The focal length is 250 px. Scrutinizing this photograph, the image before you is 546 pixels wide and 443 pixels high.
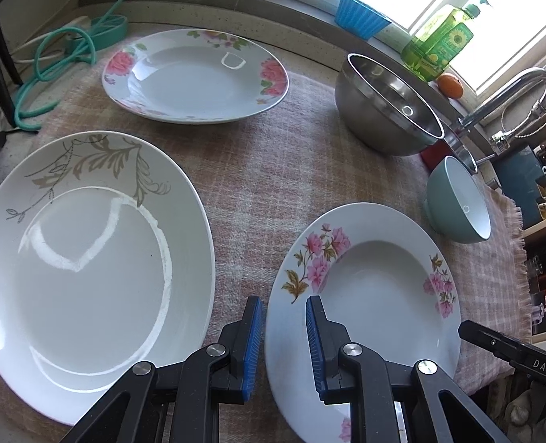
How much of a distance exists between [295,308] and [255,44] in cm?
27.8

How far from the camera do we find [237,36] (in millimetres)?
231

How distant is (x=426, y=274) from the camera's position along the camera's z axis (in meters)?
0.192

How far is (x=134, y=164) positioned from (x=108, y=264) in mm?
68

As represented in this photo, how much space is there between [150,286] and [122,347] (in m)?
0.043

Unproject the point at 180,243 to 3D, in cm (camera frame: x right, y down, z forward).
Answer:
(-5.5, 1.2, 13.9)

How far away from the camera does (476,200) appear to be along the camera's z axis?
9.68 inches

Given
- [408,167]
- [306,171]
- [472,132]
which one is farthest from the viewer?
[472,132]

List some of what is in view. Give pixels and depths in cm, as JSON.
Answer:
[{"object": "floral plate", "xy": [385, 277], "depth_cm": 18.8}]

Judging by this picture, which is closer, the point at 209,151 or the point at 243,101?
the point at 209,151

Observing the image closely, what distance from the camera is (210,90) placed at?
222 millimetres

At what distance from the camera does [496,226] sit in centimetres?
37.8

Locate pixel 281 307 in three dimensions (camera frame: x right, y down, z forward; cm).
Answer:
(0.5, 4.8, 13.1)

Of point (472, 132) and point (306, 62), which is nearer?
point (306, 62)

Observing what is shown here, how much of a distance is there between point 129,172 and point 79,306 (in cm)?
9.4

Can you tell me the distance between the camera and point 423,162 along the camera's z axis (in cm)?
31.4

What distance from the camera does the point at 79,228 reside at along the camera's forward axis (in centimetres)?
13.0

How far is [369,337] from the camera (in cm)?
16.0
